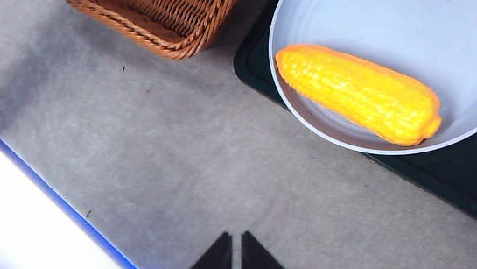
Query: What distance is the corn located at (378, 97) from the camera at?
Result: approximately 28.4 centimeters
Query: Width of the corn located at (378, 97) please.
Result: approximately 4.5 centimeters
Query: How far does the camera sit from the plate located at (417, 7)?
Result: approximately 32.8 centimeters
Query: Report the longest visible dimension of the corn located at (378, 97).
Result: approximately 13.4 centimeters
